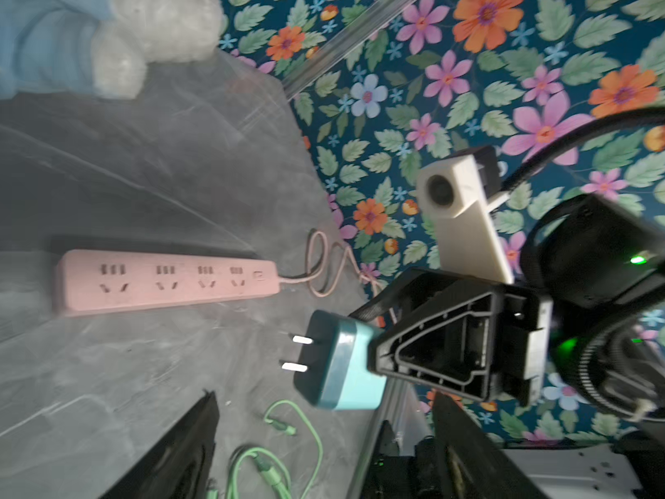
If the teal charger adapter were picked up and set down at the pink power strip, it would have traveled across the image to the left.
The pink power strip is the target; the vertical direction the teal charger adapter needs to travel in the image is up.
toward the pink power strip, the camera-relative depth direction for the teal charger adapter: farther
